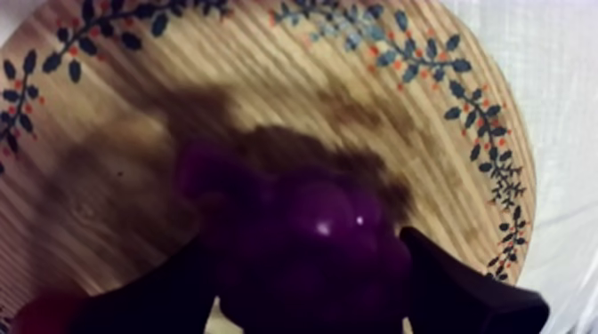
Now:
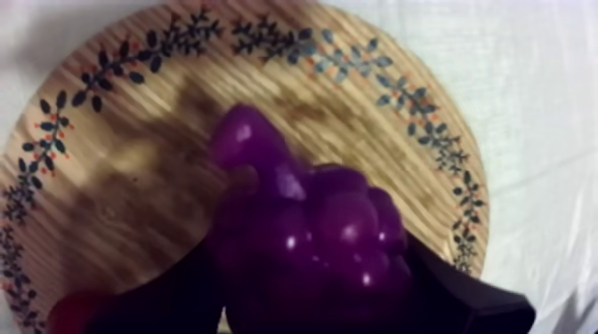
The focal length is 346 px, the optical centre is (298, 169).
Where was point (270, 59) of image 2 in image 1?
[321, 38]
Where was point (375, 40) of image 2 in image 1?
[456, 37]
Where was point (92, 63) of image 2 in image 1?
[74, 16]
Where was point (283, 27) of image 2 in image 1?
[345, 0]
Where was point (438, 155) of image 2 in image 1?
[495, 185]
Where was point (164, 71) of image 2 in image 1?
[170, 36]
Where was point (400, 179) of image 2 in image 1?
[448, 208]
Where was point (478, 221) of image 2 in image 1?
[514, 259]
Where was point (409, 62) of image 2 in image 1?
[489, 72]
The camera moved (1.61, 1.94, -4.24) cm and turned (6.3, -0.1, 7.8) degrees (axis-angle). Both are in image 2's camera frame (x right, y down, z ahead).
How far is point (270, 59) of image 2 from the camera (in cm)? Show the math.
Match in image 1: (321, 38)
Lens distortion: too large to triangulate
Depth ≈ 15.8 cm
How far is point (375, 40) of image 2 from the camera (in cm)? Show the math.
Match in image 1: (456, 37)
Lens distortion: too large to triangulate
Depth ≈ 16.3 cm
